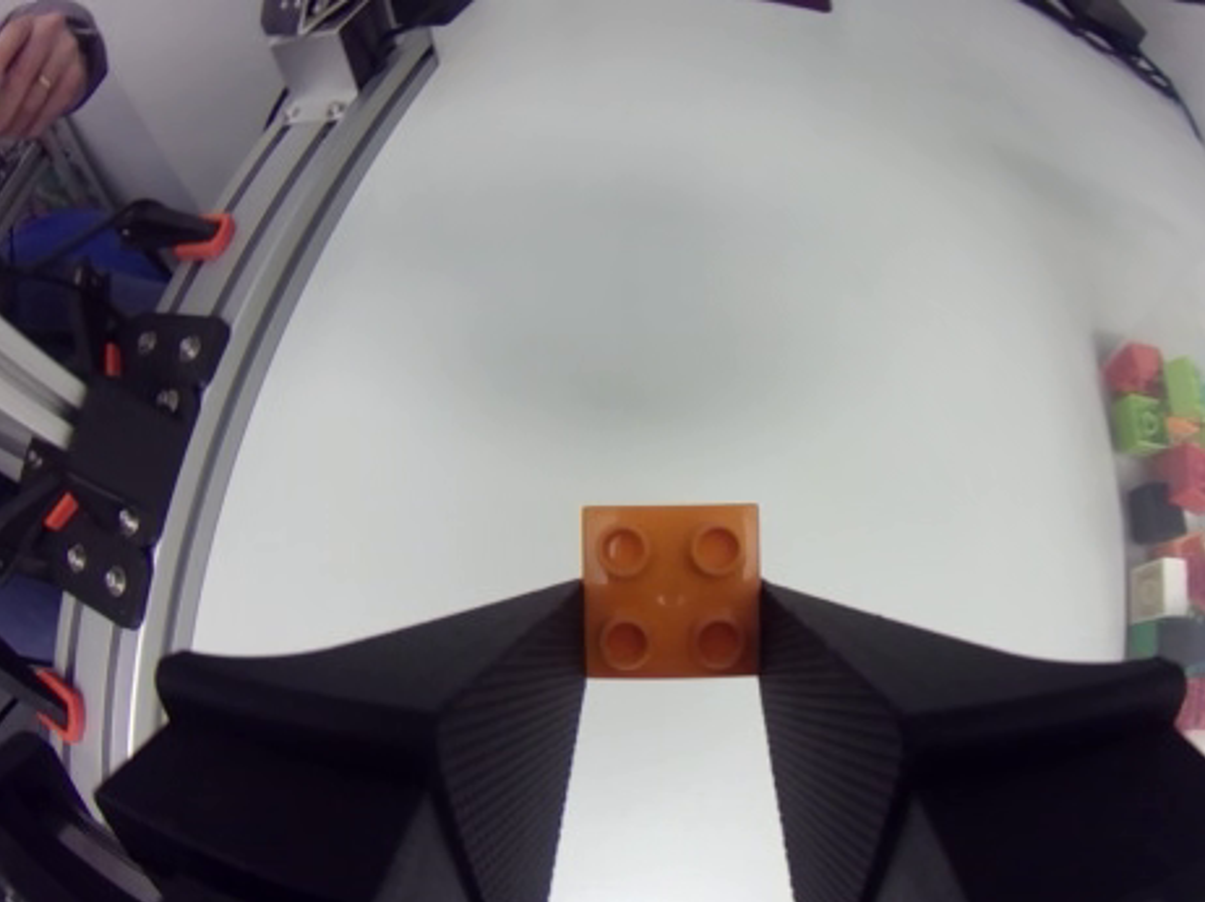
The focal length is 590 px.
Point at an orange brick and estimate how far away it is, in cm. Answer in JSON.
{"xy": [671, 559], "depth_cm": 10.0}
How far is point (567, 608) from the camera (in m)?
0.086
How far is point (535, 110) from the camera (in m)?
0.351
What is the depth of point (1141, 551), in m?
0.248
